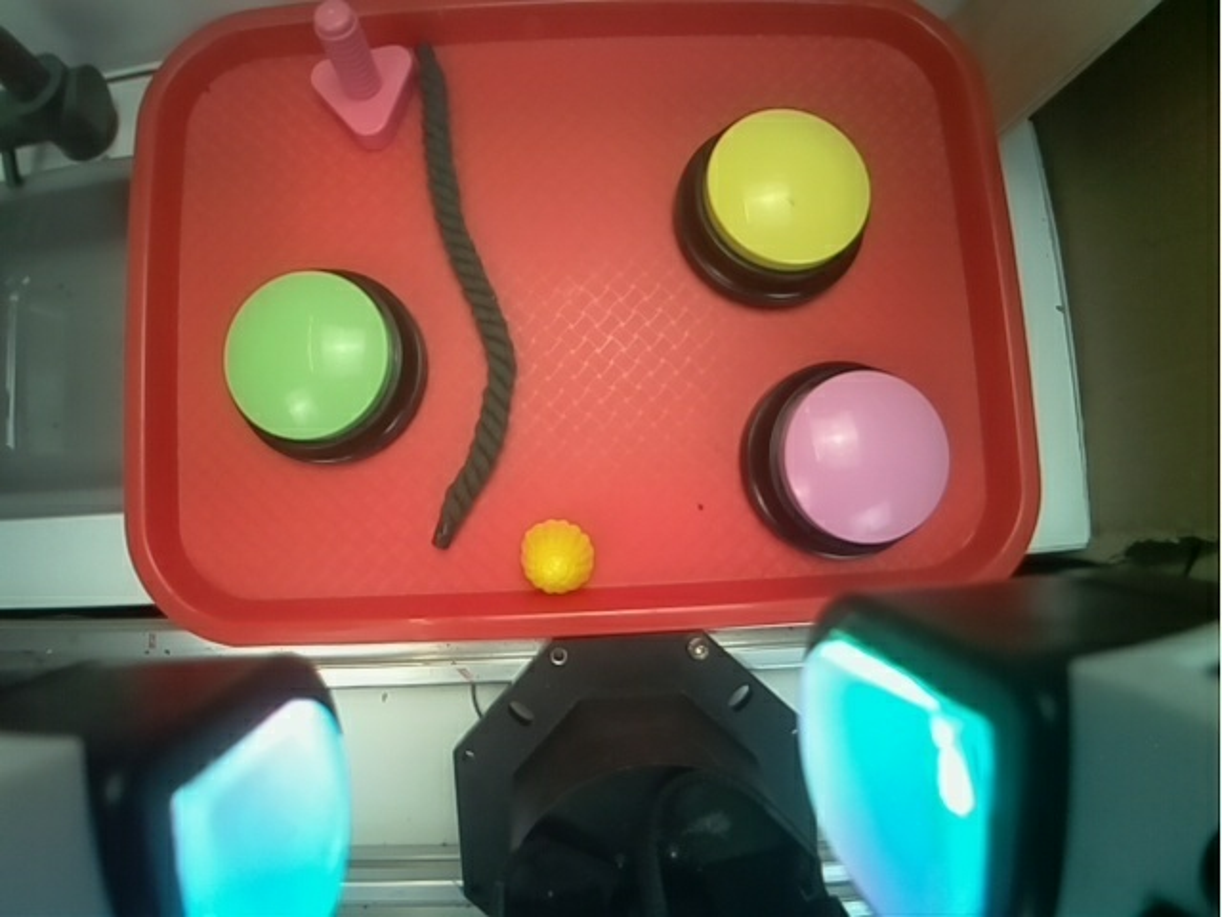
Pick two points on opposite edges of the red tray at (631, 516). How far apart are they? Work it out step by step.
Actual size ~ 41.1 cm
Edge pixels: (130, 327), (1019, 305)
Apparent size = sqrt((1019 - 130)**2 + (327 - 305)**2) = 889 px
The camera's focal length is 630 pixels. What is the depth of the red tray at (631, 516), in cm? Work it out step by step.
Depth = focal length * actual size / apparent size = 630 * 41.1 / 889 = 29.1 cm
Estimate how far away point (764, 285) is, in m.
0.277
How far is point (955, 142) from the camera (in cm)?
29.9
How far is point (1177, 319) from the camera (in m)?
0.239
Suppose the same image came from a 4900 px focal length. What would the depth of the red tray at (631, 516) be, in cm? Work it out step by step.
Depth = focal length * actual size / apparent size = 4900 * 41.1 / 889 = 226.5 cm
